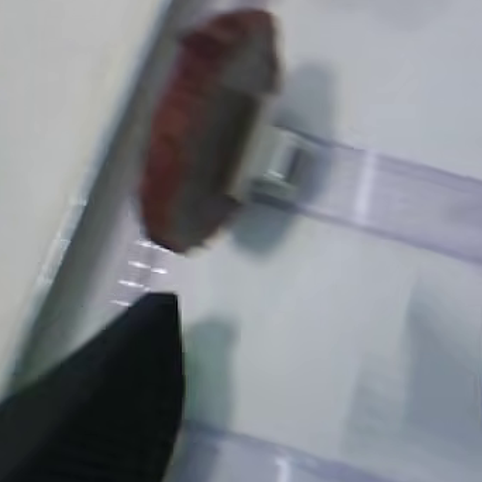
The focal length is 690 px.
- What's the straight-line gap from fingertip to the racked patty seen at 207,126 in m? Tell me briefly.
- Close to 0.106 meters.
